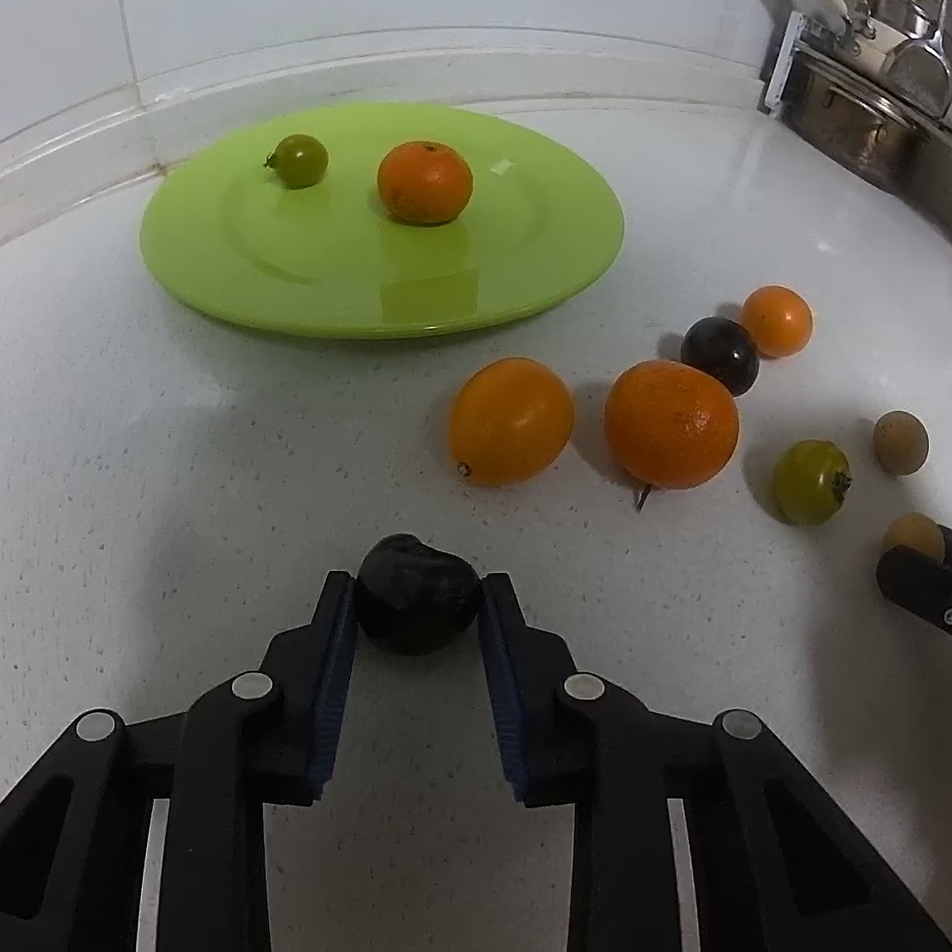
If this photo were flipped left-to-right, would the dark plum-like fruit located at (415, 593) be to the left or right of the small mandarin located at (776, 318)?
right
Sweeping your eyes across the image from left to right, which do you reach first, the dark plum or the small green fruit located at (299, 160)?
the small green fruit
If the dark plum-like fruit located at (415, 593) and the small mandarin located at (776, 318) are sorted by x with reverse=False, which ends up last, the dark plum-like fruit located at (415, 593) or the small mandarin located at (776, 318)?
the small mandarin
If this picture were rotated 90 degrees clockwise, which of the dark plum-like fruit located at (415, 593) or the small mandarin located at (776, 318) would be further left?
the dark plum-like fruit
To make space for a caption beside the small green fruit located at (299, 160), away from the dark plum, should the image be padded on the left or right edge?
left
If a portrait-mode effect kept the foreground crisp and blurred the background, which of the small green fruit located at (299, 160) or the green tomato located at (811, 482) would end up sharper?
the green tomato
